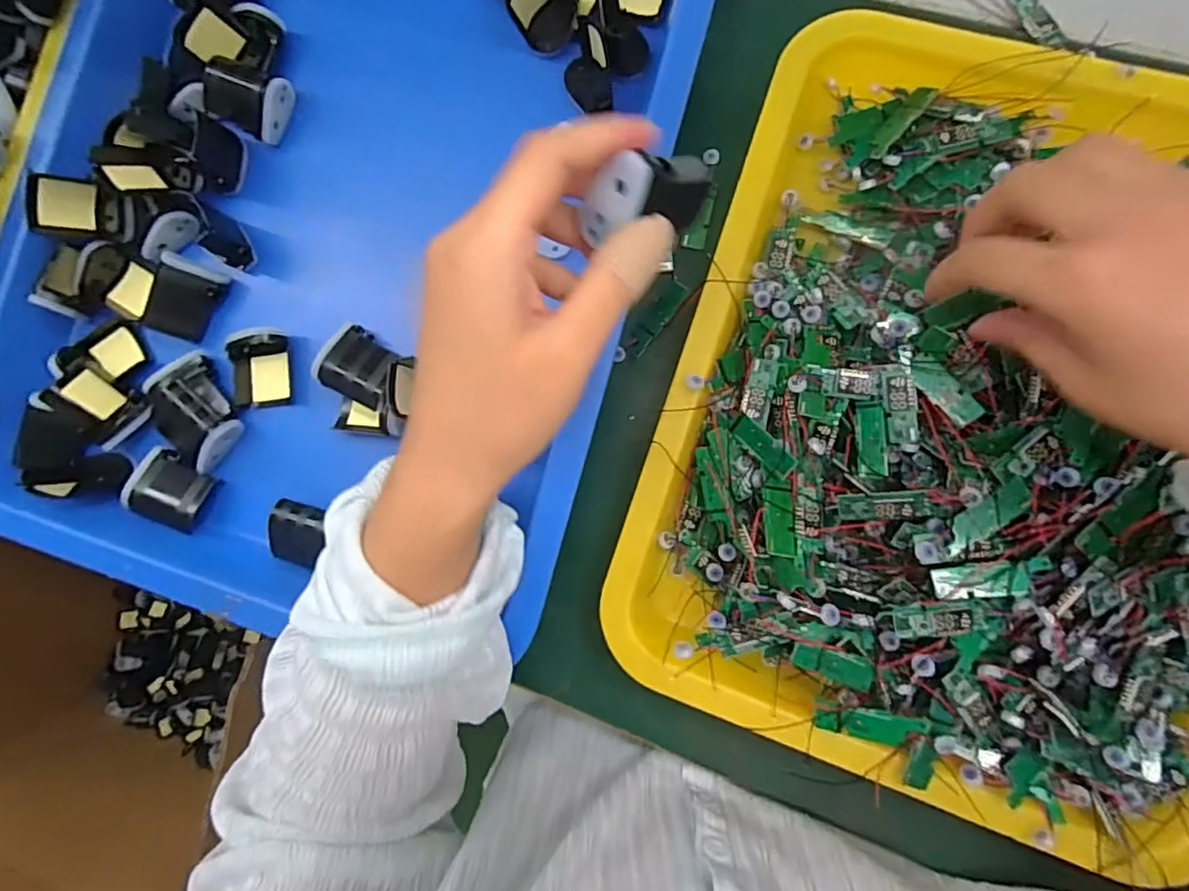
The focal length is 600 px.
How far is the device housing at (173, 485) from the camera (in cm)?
32.7
